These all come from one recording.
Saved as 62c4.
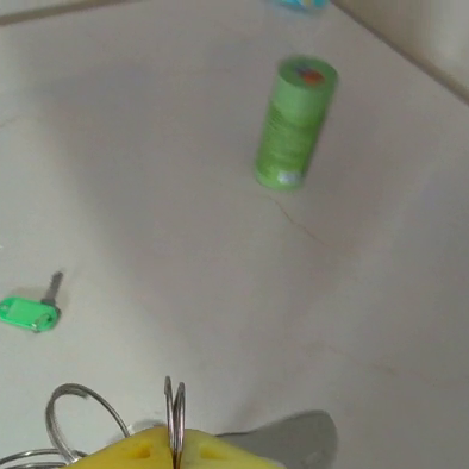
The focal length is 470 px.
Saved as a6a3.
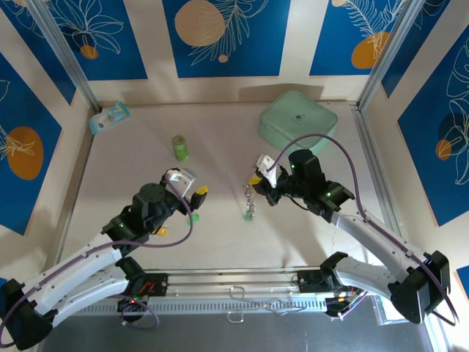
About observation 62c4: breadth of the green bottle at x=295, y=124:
5 cm
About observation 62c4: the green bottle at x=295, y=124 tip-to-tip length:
11 cm
